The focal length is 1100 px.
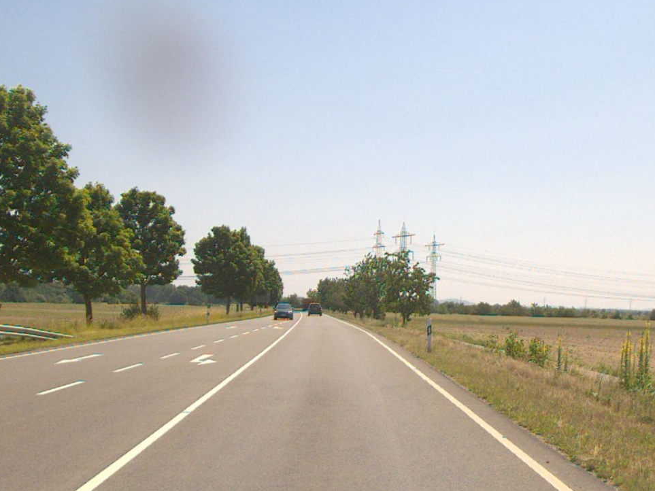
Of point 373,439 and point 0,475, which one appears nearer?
point 0,475

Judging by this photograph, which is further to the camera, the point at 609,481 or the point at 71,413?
the point at 71,413

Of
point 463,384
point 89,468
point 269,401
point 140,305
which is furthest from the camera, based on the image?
point 140,305

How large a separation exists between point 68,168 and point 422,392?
26444mm

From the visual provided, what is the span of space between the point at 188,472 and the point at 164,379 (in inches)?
478

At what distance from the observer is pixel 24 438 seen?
12.1m

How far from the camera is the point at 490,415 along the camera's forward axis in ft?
48.9

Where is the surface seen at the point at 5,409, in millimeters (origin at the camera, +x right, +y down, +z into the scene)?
(-4503, 2190, 15431)

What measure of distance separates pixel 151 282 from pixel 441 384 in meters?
53.3

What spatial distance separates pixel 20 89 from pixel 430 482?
3702cm

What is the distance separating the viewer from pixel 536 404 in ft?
51.9

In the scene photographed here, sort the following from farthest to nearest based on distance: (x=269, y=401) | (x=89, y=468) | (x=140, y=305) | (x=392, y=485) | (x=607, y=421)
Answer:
(x=140, y=305)
(x=269, y=401)
(x=607, y=421)
(x=89, y=468)
(x=392, y=485)

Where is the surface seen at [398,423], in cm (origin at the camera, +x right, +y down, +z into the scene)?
(91, 216, 1389)

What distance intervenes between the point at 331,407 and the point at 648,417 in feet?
14.7

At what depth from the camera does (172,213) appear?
241ft

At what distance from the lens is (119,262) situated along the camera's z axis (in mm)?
55299

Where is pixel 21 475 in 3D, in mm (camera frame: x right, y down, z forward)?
(-2664, 1909, 9595)

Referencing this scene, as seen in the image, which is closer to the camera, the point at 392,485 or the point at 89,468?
the point at 392,485

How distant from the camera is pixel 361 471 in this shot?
32.0 ft

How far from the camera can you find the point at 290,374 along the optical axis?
23.3 metres

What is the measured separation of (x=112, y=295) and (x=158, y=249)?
13.5m

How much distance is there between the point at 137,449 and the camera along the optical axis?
11.3 m

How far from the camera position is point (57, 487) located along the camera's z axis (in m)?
9.00
